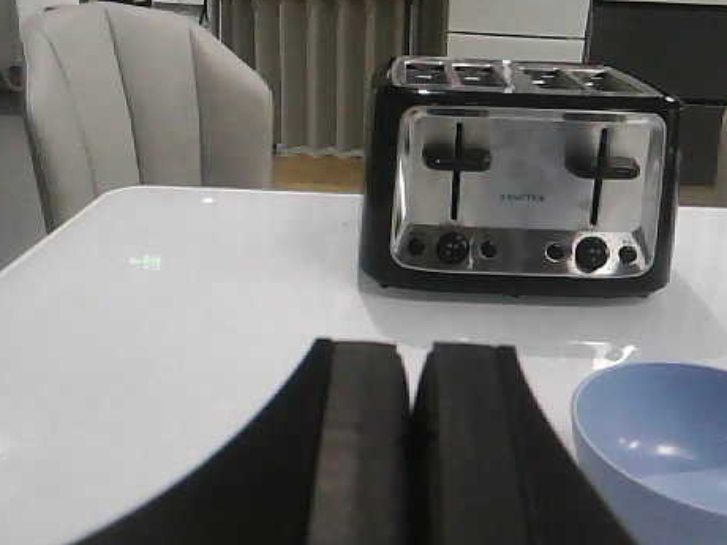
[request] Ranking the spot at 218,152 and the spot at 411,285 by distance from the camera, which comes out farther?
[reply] the spot at 218,152
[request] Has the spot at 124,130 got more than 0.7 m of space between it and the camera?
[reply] yes
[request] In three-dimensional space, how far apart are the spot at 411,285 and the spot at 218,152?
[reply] about 1.10 m
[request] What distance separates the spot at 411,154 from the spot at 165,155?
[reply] about 1.09 m
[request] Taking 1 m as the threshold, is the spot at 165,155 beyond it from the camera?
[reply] yes
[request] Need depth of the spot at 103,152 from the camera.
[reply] about 1.48 m
